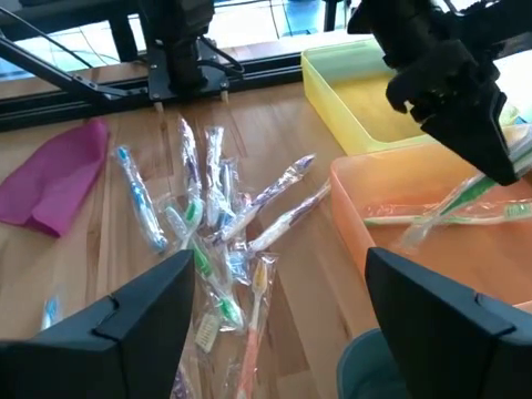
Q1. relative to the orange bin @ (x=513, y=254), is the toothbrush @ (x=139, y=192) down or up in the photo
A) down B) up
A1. B)

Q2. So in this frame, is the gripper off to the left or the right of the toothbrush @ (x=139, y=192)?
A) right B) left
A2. A)

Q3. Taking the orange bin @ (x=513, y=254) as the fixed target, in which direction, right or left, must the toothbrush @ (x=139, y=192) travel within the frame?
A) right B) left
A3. A)

